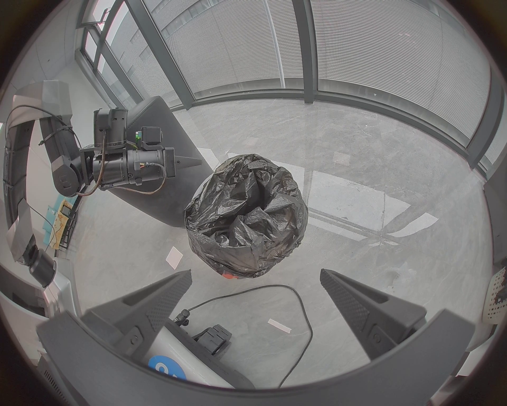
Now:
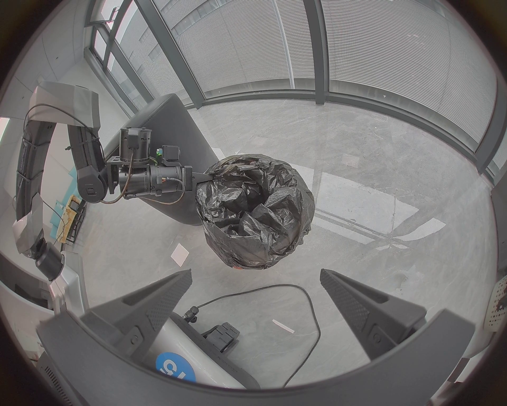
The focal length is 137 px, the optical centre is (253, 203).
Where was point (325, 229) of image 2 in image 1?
[315, 227]
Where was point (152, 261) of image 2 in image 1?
[143, 265]
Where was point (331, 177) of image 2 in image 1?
[320, 176]
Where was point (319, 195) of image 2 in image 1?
[309, 194]
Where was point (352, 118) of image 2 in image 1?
[341, 117]
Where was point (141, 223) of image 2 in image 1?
[131, 226]
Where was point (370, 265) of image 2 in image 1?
[361, 263]
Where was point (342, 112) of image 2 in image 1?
[331, 111]
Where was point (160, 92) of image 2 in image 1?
[150, 93]
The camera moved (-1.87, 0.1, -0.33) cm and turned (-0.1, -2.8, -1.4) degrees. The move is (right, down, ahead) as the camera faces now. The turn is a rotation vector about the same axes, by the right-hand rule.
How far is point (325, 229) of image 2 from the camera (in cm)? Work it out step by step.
Match in image 1: (315, 227)
Lens distortion: too large to triangulate
Depth by eye ~ 42.3 cm
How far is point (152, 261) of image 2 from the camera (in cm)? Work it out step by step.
Match in image 1: (143, 265)
Lens distortion: too large to triangulate
Depth by eye ~ 56.4 cm
